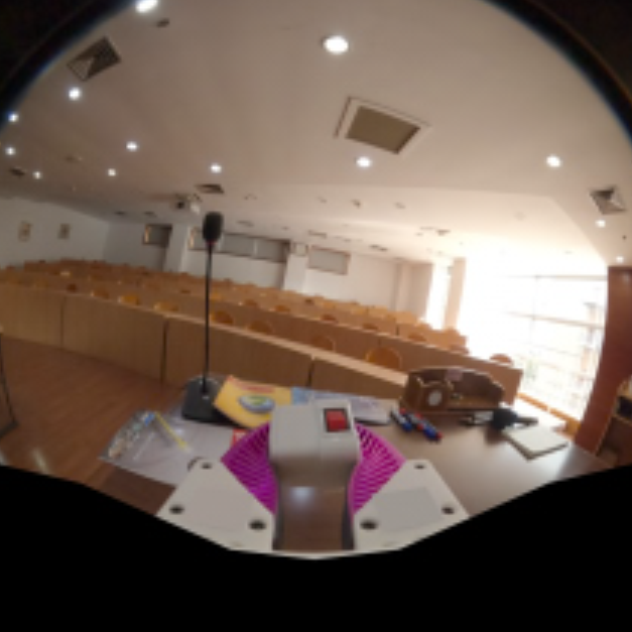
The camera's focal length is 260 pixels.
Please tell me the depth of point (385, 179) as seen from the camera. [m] around 2.28 m
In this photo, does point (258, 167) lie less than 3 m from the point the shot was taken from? yes
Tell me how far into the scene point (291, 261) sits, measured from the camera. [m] around 7.21 m
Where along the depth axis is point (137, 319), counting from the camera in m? around 2.46 m
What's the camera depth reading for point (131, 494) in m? around 0.22 m
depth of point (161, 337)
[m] around 2.50 m
